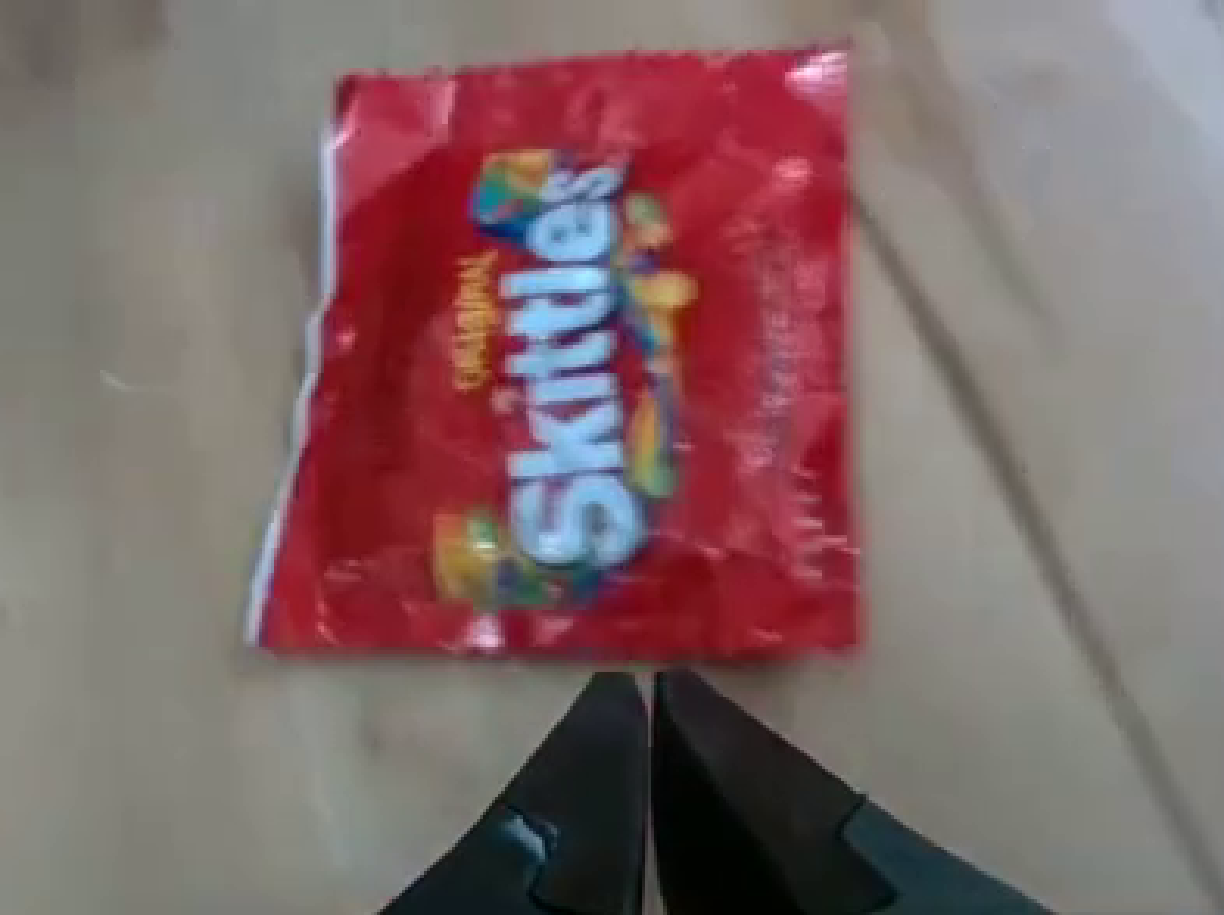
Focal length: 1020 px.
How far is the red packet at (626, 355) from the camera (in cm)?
12.8
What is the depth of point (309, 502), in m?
0.126
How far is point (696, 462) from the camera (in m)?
0.116
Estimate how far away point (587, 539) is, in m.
0.115
